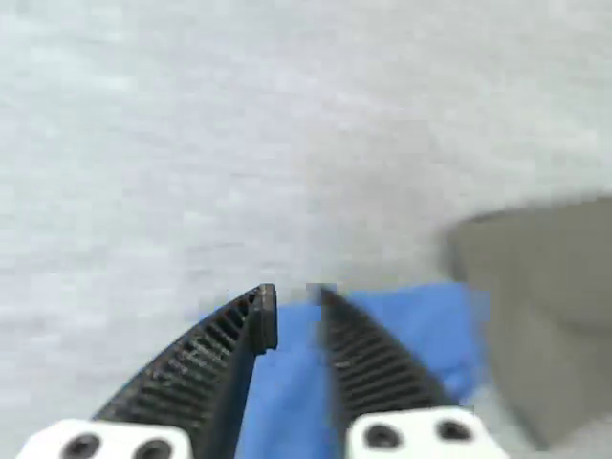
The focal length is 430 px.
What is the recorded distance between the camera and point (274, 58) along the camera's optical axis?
313mm

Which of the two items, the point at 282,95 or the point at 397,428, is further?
the point at 282,95

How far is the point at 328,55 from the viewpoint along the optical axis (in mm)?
324

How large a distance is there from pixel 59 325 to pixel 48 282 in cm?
2.6

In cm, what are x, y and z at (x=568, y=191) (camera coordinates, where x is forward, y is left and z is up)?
(35.9, -22.4, 2.8)

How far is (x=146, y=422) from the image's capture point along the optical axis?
0.078 metres

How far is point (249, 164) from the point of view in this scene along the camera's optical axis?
0.972 feet

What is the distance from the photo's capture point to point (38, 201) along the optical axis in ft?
0.857

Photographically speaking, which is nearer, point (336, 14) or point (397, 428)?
point (397, 428)

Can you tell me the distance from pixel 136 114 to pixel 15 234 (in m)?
0.102

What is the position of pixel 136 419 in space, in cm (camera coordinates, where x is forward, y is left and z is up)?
(7.9, 2.9, -3.5)

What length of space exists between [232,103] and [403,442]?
26.5 cm

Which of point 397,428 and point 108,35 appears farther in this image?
point 108,35

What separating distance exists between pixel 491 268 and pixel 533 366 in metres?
0.077

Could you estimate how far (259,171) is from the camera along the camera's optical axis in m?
0.297

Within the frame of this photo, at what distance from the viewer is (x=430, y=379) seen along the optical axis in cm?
8.9

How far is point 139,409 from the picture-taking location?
8.1 centimetres

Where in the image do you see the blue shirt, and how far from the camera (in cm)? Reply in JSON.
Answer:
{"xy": [421, 330], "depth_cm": 28.8}
